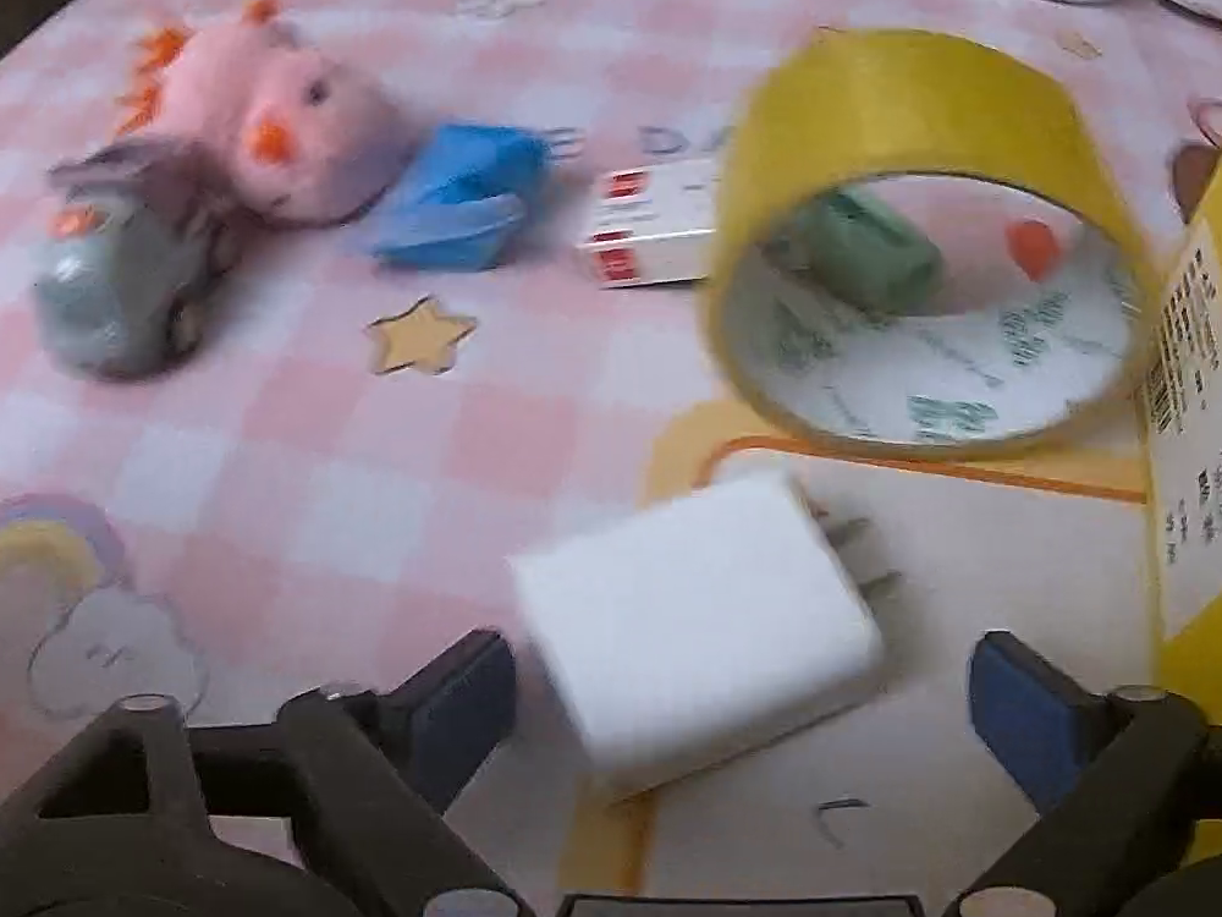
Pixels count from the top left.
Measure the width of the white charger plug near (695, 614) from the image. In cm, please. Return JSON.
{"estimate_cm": 5.4}
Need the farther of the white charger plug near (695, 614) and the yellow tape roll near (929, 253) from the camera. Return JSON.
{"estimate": "yellow tape roll"}
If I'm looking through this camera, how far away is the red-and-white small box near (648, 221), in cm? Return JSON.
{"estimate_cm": 21.7}
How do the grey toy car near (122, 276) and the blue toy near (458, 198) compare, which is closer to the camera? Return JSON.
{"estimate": "grey toy car"}
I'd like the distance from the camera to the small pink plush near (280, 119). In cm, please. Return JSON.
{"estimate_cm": 20.4}
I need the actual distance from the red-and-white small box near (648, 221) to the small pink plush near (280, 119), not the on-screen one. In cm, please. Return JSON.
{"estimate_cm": 10.0}
